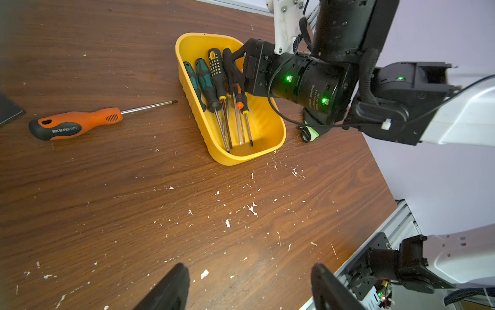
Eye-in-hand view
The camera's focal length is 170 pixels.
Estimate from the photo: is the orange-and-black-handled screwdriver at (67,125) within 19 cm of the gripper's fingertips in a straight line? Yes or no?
No
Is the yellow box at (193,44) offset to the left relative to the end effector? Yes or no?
Yes
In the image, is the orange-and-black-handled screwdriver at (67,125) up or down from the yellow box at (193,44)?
down
